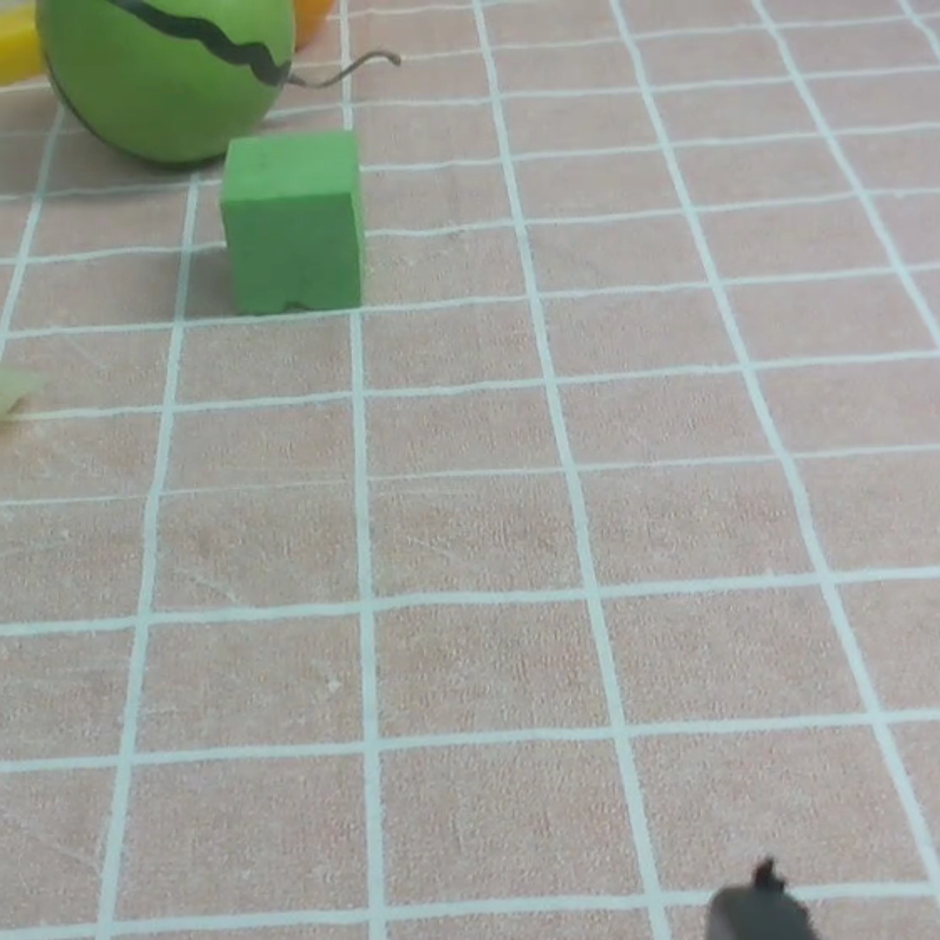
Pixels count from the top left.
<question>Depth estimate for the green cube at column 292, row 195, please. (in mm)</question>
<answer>396 mm</answer>
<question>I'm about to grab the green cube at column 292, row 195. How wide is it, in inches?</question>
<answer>1.4 in</answer>
